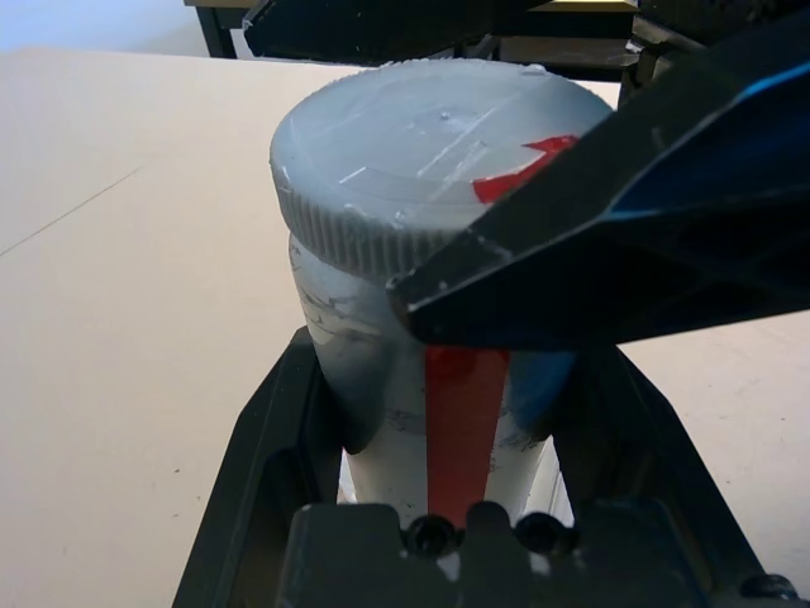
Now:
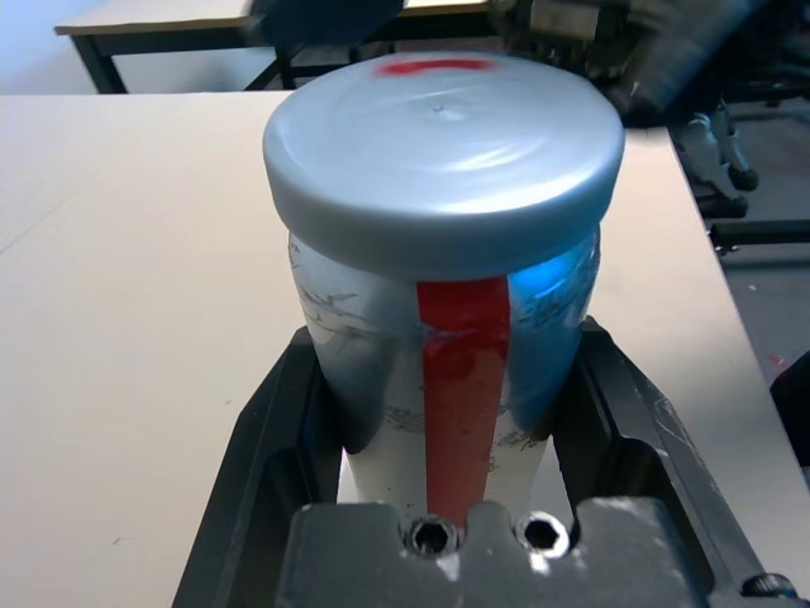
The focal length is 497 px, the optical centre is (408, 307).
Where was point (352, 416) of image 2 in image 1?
on the gripper
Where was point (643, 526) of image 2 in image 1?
on the gripper
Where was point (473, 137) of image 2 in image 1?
moved
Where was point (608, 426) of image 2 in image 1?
on the gripper
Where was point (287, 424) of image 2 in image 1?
on the gripper
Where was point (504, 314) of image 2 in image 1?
moved
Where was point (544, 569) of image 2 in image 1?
on the gripper
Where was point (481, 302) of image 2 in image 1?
moved
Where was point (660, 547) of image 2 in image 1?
on the gripper
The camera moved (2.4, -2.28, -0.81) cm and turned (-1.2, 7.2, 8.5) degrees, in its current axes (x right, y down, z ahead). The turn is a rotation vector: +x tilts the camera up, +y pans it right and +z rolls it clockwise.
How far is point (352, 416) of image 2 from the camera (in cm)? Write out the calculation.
Same point in image 1: it moves with the camera, so can't triangulate
Estimated depth ~ 10.6 cm
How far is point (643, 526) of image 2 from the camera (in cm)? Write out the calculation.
Same point in image 1: it moves with the camera, so can't triangulate
Estimated depth ~ 7.0 cm
